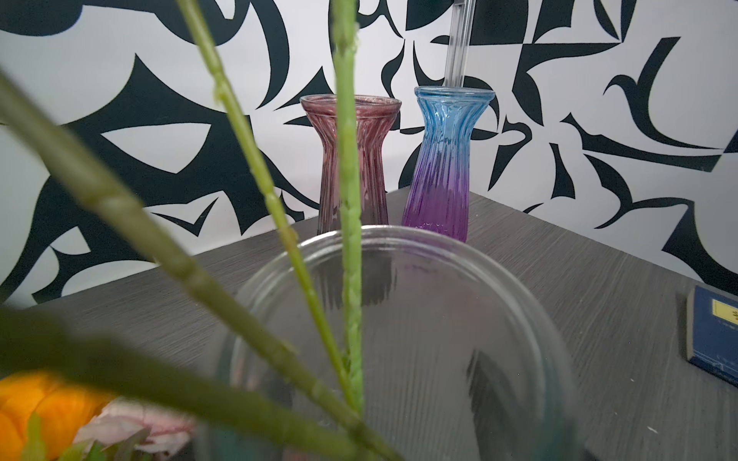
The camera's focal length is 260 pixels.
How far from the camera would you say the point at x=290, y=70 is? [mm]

around 428 mm

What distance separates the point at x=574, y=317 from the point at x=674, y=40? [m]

around 0.412 m

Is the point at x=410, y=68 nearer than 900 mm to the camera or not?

yes

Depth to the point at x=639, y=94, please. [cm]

around 41.8 cm

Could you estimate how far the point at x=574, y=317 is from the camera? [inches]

around 12.4 in

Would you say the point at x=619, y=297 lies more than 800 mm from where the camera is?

no

